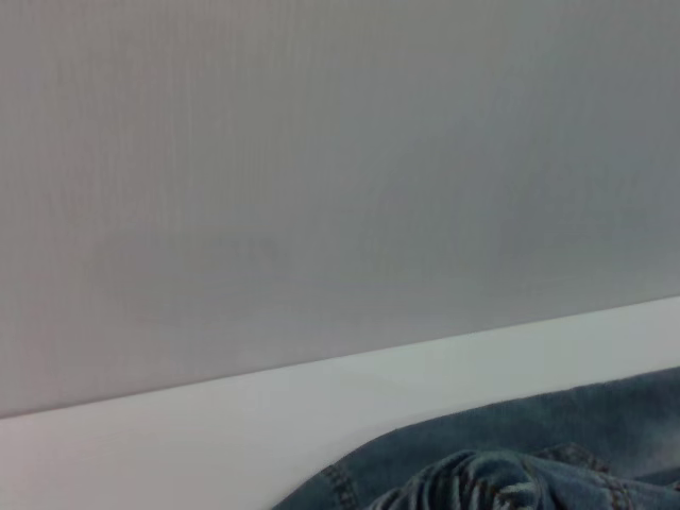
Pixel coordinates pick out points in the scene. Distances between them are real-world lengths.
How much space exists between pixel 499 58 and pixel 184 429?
0.26 metres

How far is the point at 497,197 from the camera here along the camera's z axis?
0.38 m

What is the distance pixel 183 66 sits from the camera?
0.897ft

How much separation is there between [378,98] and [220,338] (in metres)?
0.17

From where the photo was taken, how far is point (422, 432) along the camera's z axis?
0.37 metres

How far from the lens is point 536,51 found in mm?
327

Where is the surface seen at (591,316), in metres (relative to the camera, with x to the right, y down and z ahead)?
(0.194, 0.043, 0.489)

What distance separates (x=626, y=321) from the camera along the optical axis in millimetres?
487

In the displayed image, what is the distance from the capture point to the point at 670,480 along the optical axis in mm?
375

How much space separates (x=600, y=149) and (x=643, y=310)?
17.4 centimetres

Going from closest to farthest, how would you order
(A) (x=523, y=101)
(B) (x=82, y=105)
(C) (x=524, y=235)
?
(B) (x=82, y=105)
(A) (x=523, y=101)
(C) (x=524, y=235)

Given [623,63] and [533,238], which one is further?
[533,238]

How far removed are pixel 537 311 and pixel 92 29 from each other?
348 millimetres

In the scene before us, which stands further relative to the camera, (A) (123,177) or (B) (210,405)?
(B) (210,405)

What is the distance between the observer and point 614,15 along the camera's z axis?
0.33 meters

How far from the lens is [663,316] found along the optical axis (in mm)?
497

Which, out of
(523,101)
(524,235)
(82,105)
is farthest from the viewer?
(524,235)

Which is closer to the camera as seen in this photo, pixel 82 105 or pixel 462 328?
pixel 82 105

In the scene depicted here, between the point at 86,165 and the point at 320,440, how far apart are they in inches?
7.80

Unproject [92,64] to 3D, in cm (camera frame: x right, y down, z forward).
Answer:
(-9.6, -7.8, 26.1)

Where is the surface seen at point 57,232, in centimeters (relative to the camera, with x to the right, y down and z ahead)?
(-12.8, -1.2, 30.5)

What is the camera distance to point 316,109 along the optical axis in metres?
0.31

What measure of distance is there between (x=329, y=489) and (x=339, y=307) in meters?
0.11
